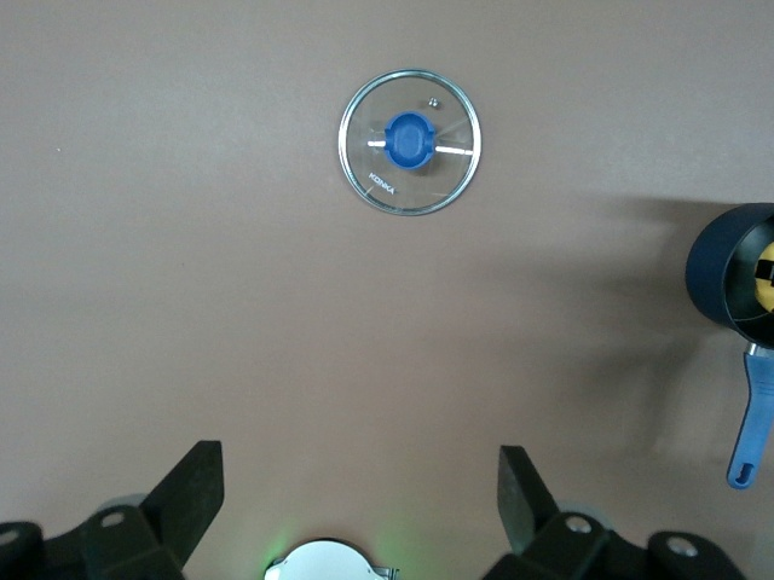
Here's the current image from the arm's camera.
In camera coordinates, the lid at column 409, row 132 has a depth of 520 mm.
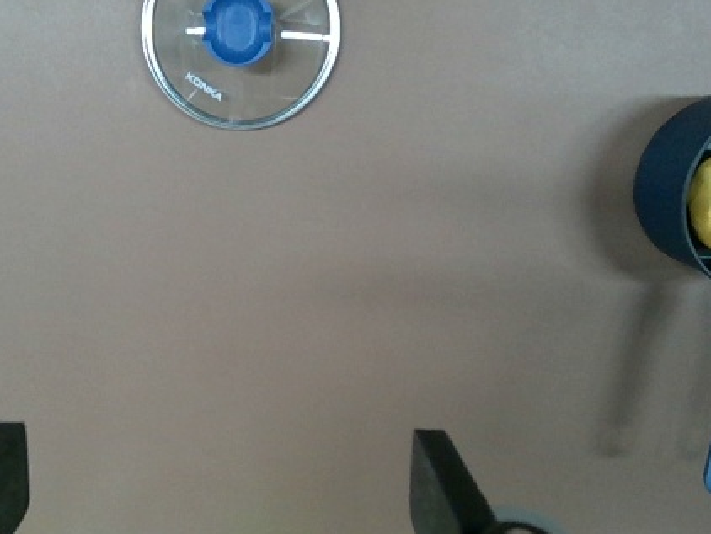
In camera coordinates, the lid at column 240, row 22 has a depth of 518 mm.
